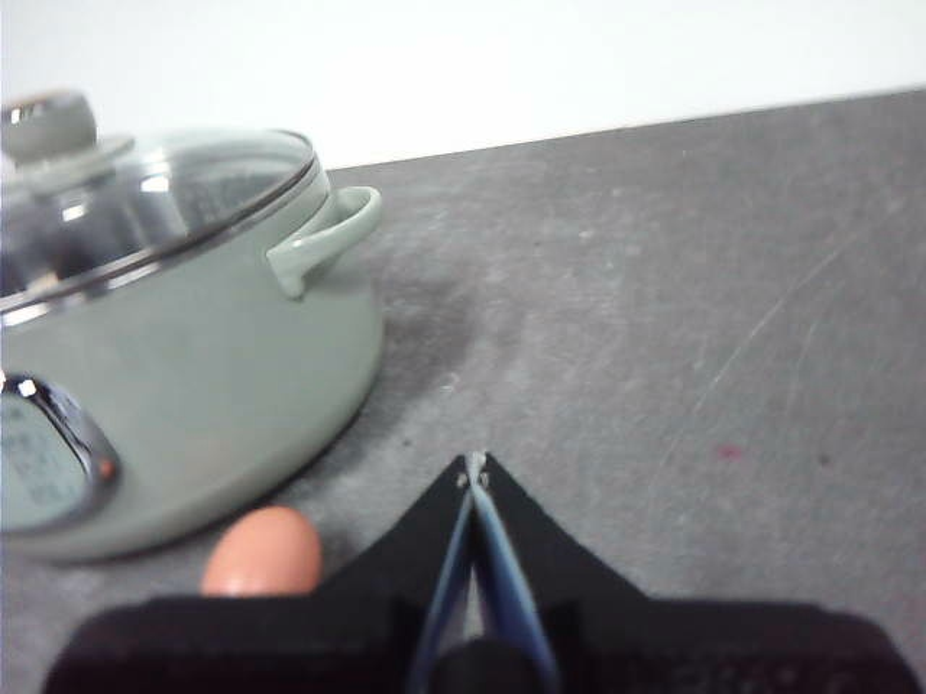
For the lid to line up with the gripper, a person would need to move it in this view to the right.
If the egg were picked up and set down at the lid, it would have traveled across the image to the left.
In the image, the sideways direction toward the pot @ (194, 326) for the gripper is left.
Toward the pot @ (194, 326), the lid must move in the image in this vertical direction: down.
The egg is the target; the vertical direction the pot @ (194, 326) needs to travel in the image is down.
